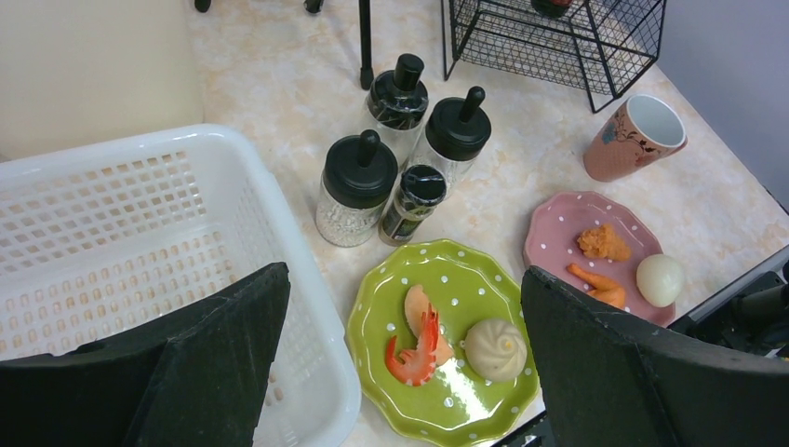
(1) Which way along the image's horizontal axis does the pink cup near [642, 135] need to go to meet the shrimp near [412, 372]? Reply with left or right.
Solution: Left.
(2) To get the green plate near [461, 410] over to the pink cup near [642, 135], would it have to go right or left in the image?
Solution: Right.
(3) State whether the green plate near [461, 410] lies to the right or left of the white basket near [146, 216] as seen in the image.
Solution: Right.
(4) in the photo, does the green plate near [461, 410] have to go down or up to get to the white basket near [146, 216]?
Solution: Up.
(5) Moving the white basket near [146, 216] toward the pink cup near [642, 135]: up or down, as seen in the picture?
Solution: Up.
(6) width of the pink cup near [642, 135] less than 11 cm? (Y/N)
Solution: Y.
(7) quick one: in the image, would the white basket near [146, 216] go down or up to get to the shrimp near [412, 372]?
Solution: Down.
